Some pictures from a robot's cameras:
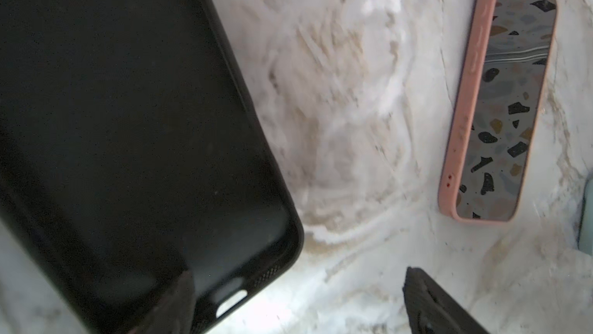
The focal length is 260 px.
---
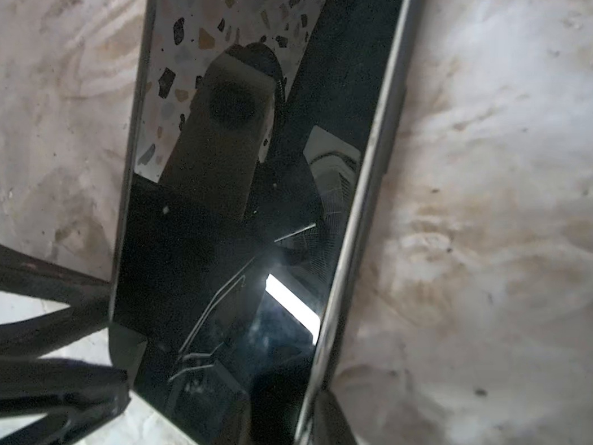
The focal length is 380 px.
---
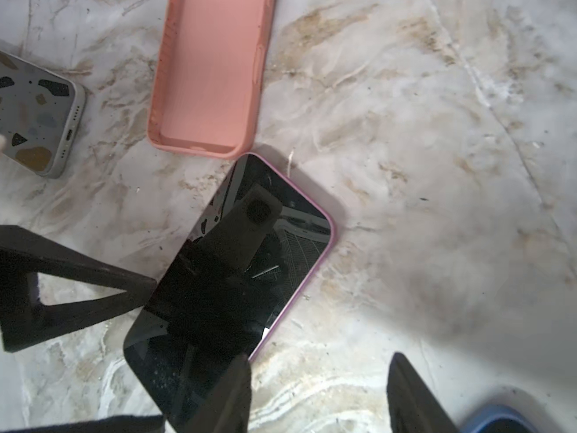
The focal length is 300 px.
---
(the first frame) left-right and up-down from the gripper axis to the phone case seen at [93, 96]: 61 mm to the left and 63 mm up.
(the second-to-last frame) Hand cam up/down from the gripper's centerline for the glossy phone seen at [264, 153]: Up.
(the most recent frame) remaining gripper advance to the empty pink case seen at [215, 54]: 148 mm.
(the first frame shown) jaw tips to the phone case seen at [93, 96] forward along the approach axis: 15 mm.
